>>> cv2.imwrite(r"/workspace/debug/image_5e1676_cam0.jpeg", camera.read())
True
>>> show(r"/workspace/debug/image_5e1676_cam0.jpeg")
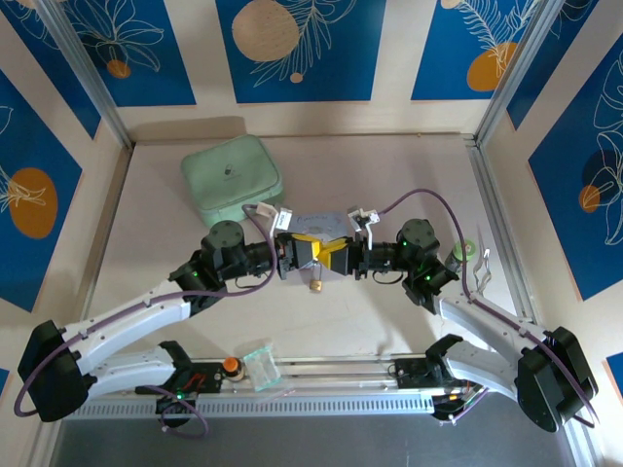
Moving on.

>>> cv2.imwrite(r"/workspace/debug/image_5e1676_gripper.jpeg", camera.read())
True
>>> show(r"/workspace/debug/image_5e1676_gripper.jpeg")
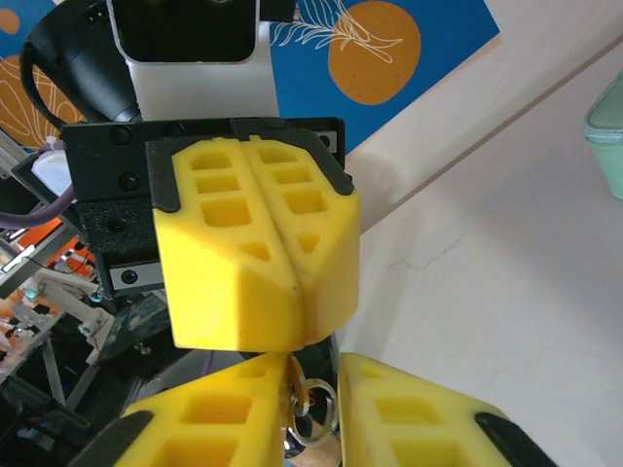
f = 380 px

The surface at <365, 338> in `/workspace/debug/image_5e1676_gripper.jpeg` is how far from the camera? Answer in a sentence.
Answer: The distance between the camera and the surface at <365, 338> in `/workspace/debug/image_5e1676_gripper.jpeg` comes out to 506 millimeters.
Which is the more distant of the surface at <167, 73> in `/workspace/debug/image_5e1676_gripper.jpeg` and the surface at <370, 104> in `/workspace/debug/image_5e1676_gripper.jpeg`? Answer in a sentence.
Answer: Of the surface at <167, 73> in `/workspace/debug/image_5e1676_gripper.jpeg` and the surface at <370, 104> in `/workspace/debug/image_5e1676_gripper.jpeg`, the more remote from the camera is the surface at <370, 104> in `/workspace/debug/image_5e1676_gripper.jpeg`.
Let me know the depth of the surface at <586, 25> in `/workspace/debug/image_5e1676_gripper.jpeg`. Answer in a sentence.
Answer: The distance between the lens and the surface at <586, 25> in `/workspace/debug/image_5e1676_gripper.jpeg` is 655 millimeters.
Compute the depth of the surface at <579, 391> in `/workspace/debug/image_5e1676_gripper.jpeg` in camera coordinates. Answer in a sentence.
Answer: The distance between the lens and the surface at <579, 391> in `/workspace/debug/image_5e1676_gripper.jpeg` is 293 millimeters.
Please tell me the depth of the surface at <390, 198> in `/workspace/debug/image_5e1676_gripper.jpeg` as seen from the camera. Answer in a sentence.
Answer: Seen from the camera, the surface at <390, 198> in `/workspace/debug/image_5e1676_gripper.jpeg` lies at a depth of 769 millimeters.
